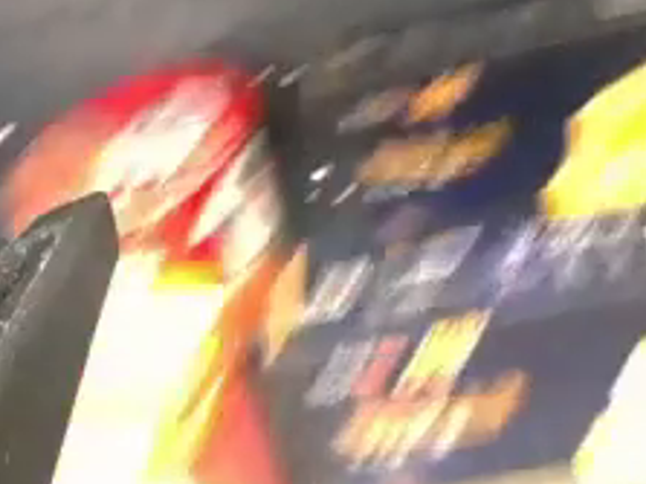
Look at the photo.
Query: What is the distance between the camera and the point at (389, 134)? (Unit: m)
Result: Depth: 0.400 metres.
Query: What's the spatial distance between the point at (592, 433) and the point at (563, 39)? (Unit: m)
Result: They're about 0.160 metres apart.
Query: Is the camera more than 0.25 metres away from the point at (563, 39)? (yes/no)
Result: Yes
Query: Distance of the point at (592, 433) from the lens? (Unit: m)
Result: The depth is 0.310 metres.
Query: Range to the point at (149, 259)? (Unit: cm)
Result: Roughly 32.2 centimetres from the viewpoint.
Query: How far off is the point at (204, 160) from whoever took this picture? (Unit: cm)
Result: It's roughly 37.0 centimetres from the lens.
